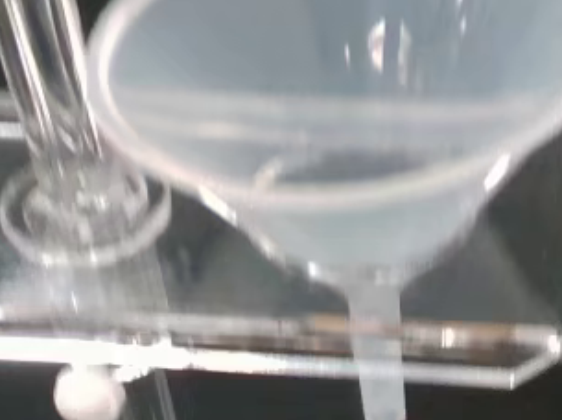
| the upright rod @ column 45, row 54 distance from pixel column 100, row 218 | 1.3 inches |
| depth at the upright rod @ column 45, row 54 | 8.1 inches |
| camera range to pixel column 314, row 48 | 9.1 inches |
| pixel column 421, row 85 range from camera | 8.9 inches |
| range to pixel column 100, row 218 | 8.6 inches |
